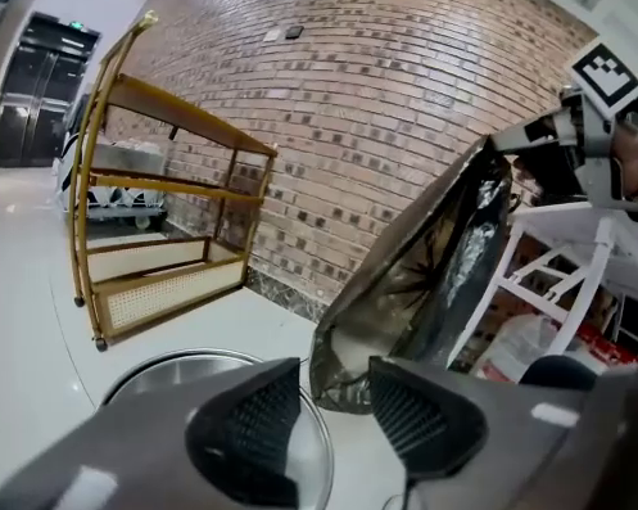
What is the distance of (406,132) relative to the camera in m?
0.649

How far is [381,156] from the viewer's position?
69.6cm

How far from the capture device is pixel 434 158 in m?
0.628

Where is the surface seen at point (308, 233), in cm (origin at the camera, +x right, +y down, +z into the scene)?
(-4.5, -9.6, 84.3)

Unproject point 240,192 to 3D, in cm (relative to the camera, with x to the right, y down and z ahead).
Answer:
(-39.7, -32.0, 93.9)

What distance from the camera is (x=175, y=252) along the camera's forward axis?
2.626 feet

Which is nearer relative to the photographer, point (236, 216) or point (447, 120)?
point (447, 120)

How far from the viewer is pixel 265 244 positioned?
927mm

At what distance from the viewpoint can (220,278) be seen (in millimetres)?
763

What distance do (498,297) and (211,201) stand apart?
1476 mm

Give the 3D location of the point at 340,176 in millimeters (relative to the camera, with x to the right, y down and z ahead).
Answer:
(86, -322, 764)

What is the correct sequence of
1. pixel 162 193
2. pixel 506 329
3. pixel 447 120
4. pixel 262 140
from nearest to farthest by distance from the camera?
1. pixel 506 329
2. pixel 447 120
3. pixel 262 140
4. pixel 162 193

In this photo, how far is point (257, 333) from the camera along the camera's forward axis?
689 millimetres

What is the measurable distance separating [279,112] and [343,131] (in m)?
0.346

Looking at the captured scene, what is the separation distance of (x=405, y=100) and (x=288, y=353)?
42.35 inches

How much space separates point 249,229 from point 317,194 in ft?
1.157

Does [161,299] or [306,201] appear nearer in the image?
[161,299]

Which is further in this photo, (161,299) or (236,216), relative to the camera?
(236,216)

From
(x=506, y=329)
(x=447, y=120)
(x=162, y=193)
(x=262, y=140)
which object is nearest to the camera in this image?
(x=506, y=329)

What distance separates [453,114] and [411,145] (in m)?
0.228

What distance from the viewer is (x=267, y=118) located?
2.753 feet

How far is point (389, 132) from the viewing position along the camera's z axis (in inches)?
26.41

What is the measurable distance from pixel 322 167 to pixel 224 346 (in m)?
0.771
